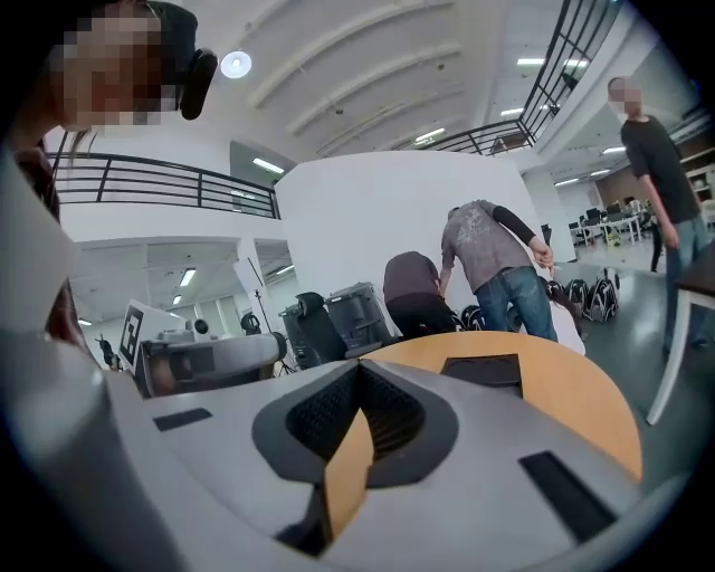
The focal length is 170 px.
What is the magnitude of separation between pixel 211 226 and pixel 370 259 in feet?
8.364

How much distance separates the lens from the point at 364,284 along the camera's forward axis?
7.121 ft

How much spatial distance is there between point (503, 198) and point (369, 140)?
19.082 ft

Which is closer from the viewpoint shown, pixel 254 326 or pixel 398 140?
pixel 254 326

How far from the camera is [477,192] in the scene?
5.962 feet

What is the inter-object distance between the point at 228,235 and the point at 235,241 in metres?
0.233

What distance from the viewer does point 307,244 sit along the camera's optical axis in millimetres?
3103

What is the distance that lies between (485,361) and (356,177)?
291.7 cm

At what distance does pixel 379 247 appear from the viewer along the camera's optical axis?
250.1 centimetres

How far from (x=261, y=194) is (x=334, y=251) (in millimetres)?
2258

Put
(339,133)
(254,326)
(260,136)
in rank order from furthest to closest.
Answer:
(339,133) > (260,136) > (254,326)

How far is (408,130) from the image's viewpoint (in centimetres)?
492.6

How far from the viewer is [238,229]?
96.67 inches

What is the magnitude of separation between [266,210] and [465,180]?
375.4 cm

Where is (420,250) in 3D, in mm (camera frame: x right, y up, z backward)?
(869, 436, -2251)

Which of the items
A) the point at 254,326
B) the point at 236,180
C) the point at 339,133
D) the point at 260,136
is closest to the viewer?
the point at 254,326

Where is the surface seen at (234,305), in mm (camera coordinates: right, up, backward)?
(-5422, -1031, -6340)

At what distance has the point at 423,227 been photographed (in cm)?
218.9

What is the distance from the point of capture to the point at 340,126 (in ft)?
14.976

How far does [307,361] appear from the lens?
2.296m

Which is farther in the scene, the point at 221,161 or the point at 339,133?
the point at 339,133

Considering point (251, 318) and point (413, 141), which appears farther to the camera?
point (413, 141)

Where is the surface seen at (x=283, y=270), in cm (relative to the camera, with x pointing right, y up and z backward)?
(-294.5, 43.3, -626.2)
